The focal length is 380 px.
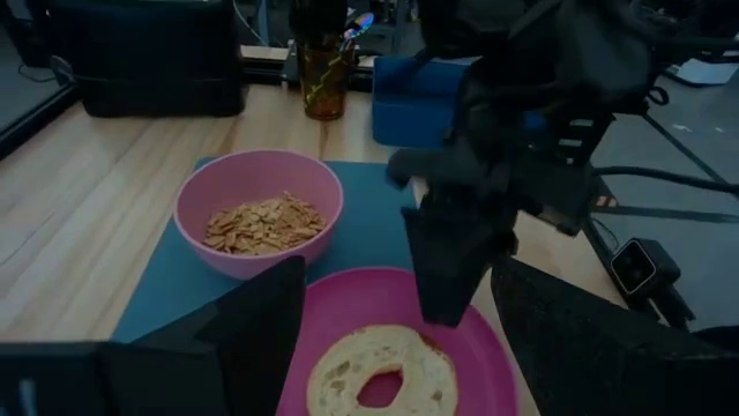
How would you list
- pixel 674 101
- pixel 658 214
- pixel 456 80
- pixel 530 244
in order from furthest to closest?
pixel 674 101, pixel 658 214, pixel 456 80, pixel 530 244

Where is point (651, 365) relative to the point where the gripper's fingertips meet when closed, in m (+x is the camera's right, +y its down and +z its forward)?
(0.032, 0.004, -0.054)

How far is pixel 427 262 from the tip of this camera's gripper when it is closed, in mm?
143

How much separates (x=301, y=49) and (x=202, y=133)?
195 millimetres

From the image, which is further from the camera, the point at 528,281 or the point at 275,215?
the point at 275,215

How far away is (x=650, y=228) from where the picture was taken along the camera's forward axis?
6.098 feet

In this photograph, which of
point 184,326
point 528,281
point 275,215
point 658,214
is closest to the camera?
point 184,326

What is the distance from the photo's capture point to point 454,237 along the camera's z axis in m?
0.24

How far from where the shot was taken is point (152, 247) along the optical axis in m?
0.38

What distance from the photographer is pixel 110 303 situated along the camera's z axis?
0.33 m

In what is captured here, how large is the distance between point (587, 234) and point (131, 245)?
518 mm

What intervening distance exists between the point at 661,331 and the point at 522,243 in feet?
1.29

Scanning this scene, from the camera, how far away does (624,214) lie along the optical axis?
1.92 metres

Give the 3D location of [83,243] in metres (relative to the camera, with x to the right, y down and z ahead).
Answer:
(-0.294, 0.032, 0.377)

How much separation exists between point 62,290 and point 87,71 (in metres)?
0.33

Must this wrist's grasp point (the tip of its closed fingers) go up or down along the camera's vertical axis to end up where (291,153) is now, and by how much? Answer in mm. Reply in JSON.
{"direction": "up", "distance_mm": 80}

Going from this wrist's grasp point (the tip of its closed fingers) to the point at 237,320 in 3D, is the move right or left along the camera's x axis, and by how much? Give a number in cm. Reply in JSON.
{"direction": "left", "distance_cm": 3.4}

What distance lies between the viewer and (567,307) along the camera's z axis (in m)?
0.07

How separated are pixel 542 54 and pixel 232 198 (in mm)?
307

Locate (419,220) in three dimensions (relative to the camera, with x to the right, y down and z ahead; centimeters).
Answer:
(3.2, 0.6, 25.2)

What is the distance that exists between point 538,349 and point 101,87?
25.27 inches

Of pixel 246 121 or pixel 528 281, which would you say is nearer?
pixel 528 281

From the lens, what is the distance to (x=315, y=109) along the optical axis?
59.7 centimetres

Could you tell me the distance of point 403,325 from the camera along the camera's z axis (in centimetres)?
33.1

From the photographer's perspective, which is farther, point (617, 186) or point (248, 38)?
point (248, 38)

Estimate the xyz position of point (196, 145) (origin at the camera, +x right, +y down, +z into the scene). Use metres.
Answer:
(-0.245, -0.093, 0.522)

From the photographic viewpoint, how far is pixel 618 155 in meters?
2.37
